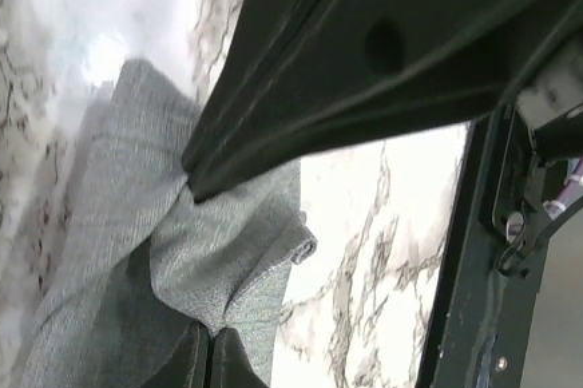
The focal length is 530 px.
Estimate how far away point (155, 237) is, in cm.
14.7
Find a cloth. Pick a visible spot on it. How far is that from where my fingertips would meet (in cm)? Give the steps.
Where the fingertips would meet: at (217, 340), depth ≈ 14.9 cm
Cloth: at (154, 261), depth ≈ 14.5 cm
Forward = object depth − fingertip depth = 14.5 − 14.9 = -0.4 cm
Right of the fingertips ≈ -1.7 cm
Down from the fingertips ≈ -2.2 cm
Straight-line distance = √(forward² + right² + down²) = √((-0.4)² + (-1.7)² + (-2.2)²) = 2.8 cm
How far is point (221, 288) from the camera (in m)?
0.141
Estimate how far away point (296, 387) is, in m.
0.245
